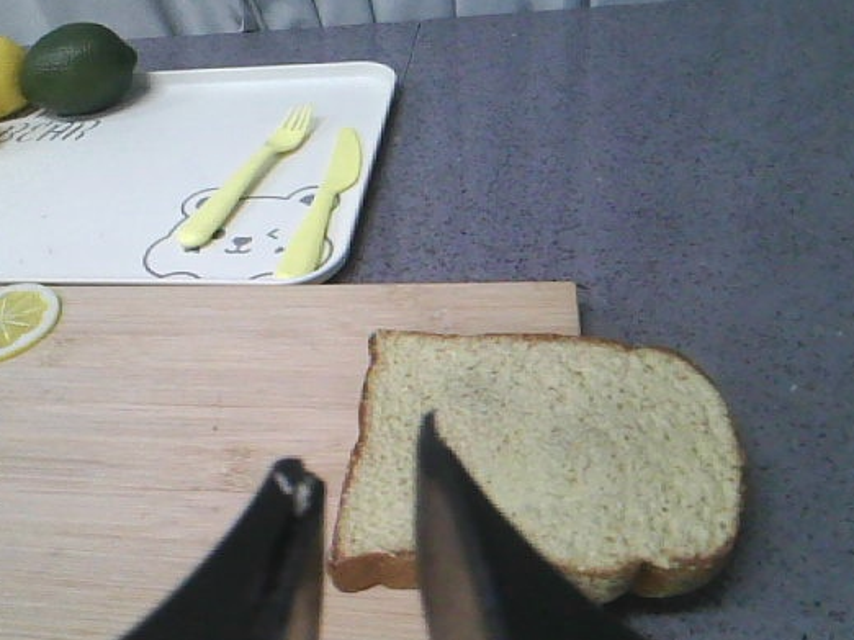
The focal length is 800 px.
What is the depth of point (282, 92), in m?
0.62
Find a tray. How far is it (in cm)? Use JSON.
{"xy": [66, 200], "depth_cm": 54.1}
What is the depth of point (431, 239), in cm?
46.2
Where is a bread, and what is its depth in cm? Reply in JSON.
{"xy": [601, 442], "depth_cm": 30.2}
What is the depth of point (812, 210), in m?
0.44
